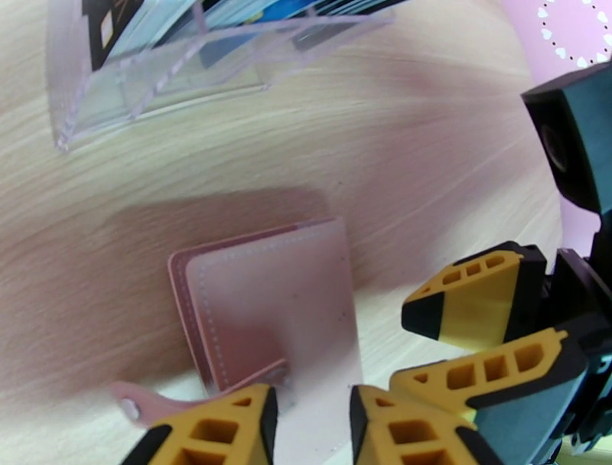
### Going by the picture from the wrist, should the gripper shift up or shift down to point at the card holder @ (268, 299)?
up

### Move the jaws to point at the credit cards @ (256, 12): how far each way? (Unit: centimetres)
1.8 to the left, 10.9 up

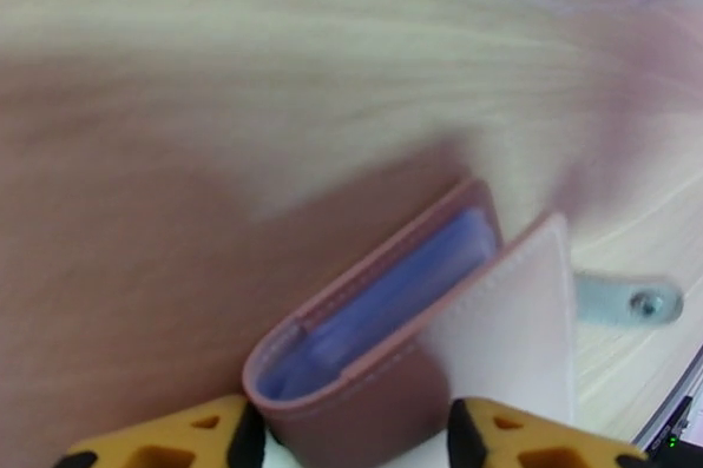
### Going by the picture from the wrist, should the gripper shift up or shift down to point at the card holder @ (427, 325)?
up

